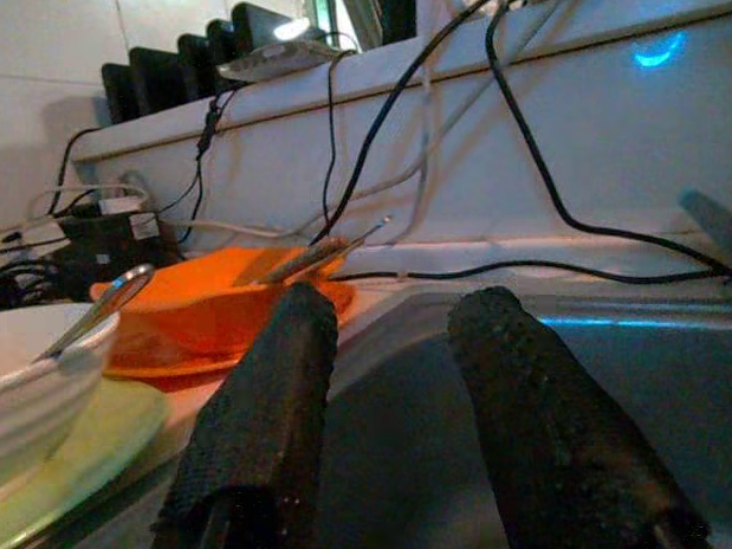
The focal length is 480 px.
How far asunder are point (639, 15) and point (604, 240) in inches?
6.77

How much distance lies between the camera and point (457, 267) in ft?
1.56

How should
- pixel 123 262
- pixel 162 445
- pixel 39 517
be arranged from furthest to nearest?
pixel 123 262, pixel 162 445, pixel 39 517

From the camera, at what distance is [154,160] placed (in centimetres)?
69.4

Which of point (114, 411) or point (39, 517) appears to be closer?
point (39, 517)

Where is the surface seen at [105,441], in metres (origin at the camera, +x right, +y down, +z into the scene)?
(-0.126, 0.081, 0.230)

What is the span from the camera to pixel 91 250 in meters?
0.62

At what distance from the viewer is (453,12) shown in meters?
0.42

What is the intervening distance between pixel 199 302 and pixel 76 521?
13.3cm

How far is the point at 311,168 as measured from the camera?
1.757ft

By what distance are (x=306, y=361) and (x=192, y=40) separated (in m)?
0.73

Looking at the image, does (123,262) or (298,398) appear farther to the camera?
(123,262)

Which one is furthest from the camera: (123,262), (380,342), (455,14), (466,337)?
(123,262)

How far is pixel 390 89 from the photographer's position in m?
0.46

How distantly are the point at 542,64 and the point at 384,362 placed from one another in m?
0.28

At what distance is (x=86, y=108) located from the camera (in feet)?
2.61

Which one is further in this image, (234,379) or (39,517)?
(39,517)

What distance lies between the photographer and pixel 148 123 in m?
0.66

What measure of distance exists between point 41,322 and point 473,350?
28.5cm

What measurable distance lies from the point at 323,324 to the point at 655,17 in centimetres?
39.2

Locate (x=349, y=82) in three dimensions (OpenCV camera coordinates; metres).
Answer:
(-0.017, -0.192, 0.473)

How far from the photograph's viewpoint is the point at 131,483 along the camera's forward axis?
8.64 inches

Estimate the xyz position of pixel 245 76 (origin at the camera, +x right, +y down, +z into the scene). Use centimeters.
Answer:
(-13.0, -21.3, 50.8)
